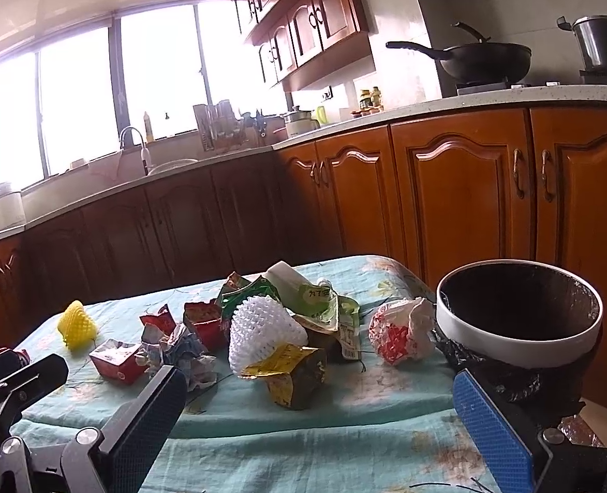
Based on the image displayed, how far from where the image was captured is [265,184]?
1.594 metres

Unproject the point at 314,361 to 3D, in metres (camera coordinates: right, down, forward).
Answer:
(0.008, 0.093, 0.249)

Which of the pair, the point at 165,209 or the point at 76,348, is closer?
the point at 76,348

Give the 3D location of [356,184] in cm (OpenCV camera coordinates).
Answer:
(18.2, -21.6, 108.3)

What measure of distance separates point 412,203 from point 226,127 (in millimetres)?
1298

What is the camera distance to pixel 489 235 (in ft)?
2.227

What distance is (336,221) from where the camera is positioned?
126.9 cm

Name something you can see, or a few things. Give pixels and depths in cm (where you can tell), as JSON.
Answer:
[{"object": "bin", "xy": [518, 334]}, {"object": "paper ball", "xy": [399, 331], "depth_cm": 25.3}]

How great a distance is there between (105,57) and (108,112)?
0.425 m

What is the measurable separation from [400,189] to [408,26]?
2.232ft

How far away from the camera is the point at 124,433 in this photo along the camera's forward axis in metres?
0.065

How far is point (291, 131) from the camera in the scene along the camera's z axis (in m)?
1.680

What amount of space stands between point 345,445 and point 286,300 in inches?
8.21

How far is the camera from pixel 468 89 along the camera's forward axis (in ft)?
2.565

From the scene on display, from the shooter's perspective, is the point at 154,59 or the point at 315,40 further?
the point at 154,59

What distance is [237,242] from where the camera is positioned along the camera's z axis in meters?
1.581

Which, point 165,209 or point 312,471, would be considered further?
point 165,209

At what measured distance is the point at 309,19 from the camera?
1.348 m
